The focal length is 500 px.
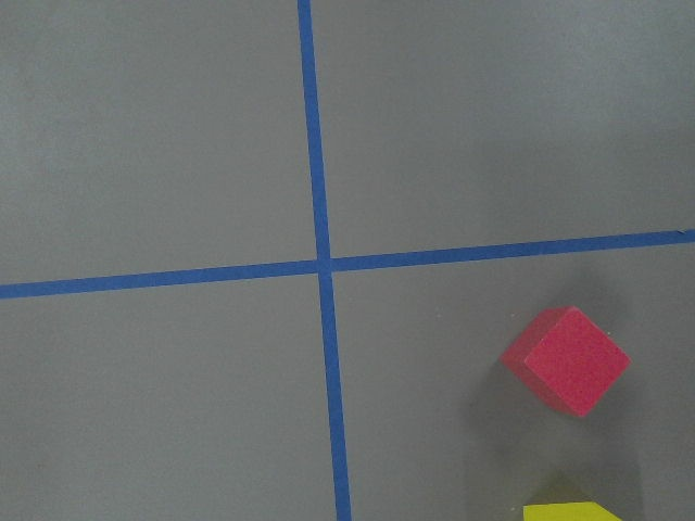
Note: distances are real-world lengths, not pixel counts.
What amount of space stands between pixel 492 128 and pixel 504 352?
0.550ft

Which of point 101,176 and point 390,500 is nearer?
point 390,500

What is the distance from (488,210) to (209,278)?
0.696ft

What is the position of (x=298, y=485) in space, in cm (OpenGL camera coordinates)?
(-3.4, -15.6, -35.2)

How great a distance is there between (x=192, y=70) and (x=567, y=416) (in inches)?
14.87

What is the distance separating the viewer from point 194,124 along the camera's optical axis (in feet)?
1.250

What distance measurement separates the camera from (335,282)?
1.210 ft

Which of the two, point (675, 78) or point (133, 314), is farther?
point (675, 78)

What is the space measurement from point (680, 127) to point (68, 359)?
0.487 metres

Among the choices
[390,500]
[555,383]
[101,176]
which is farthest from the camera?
[101,176]

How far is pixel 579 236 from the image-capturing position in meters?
0.374

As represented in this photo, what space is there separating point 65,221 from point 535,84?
0.369 meters

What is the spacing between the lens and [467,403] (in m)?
0.360

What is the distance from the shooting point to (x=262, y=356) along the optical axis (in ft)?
1.187

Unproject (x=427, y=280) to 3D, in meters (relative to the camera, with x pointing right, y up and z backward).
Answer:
(0.059, -0.013, -0.370)

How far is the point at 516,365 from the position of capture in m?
0.335

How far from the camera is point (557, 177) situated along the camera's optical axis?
1.244 feet

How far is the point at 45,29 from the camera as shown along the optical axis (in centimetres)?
38.9

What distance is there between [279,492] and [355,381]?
0.092 meters

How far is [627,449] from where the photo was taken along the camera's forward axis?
35.7 cm

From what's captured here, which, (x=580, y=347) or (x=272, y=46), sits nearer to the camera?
(x=580, y=347)

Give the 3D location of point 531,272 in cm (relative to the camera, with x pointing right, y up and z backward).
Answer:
(13.5, -0.8, -37.1)

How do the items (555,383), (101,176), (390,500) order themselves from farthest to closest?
(101,176) > (390,500) > (555,383)
